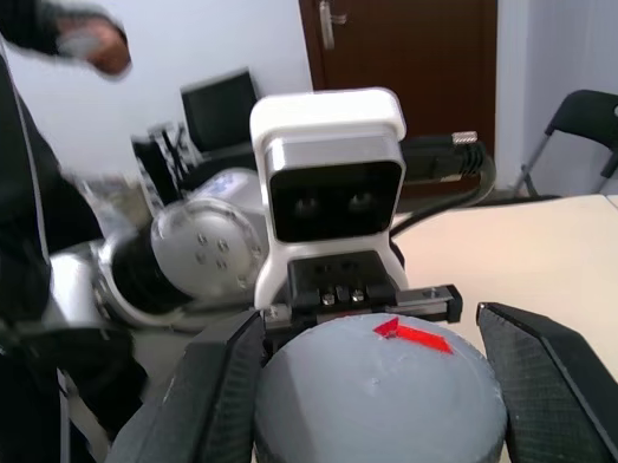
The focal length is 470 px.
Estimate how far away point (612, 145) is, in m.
1.054
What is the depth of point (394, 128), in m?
0.143
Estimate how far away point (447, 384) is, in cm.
8.5
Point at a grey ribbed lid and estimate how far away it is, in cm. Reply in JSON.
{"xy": [379, 430], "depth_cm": 7.8}
